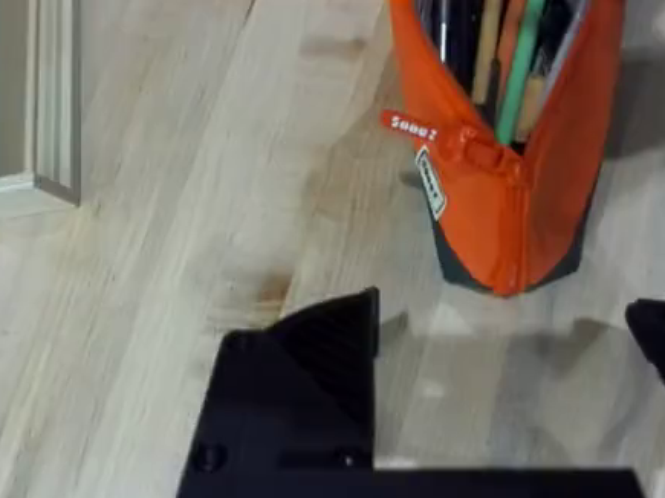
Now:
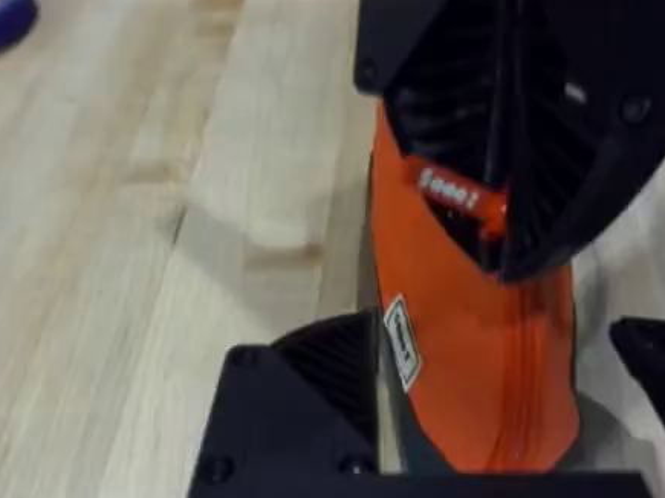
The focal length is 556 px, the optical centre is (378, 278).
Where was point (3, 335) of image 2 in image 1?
[114, 99]
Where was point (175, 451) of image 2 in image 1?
[224, 208]
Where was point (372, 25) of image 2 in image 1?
out of view
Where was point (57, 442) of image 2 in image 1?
[147, 186]
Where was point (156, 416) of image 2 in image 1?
[214, 180]
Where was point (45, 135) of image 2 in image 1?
out of view
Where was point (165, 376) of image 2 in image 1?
[224, 152]
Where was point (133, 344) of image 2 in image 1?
[204, 123]
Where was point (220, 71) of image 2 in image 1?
out of view
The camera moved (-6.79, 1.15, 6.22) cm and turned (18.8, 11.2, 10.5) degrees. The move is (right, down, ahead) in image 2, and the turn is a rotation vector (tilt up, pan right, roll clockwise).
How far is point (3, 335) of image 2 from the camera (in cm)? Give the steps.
Same point in image 1: (114, 99)
Lens distortion: small
With the camera's turn undone = (114, 99) rotated by (-18.8, -11.2, -10.5) degrees = (-36, 342)
Shift in x = -36 − 3 = -39 px
Pixels from centre = -36 − 378 = -414 px
Depth = (focal length × move right − pixels from centre × move ahead) / shift = (556 × (-6.79) − (-414) × 6.22) / (-39) = (-3775.24 − (-2575.08)) / (-39) = -1200.16 / (-39) = 30.8 cm
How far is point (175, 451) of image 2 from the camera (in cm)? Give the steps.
Same point in image 1: (224, 208)
Lens distortion: small
With the camera's turn undone = (224, 208) rotated by (-18.8, -11.2, -10.5) degrees = (99, 437)
Shift in x = 99 − 175 = -76 px
Pixels from centre = 99 − 378 = -279 px
Depth = (focal length × move right − pixels from centre × move ahead) / shift = (556 × (-6.79) − (-279) × 6.22) / (-76) = (-3775.24 − (-1735.38)) / (-76) = -2039.86 / (-76) = 26.8 cm
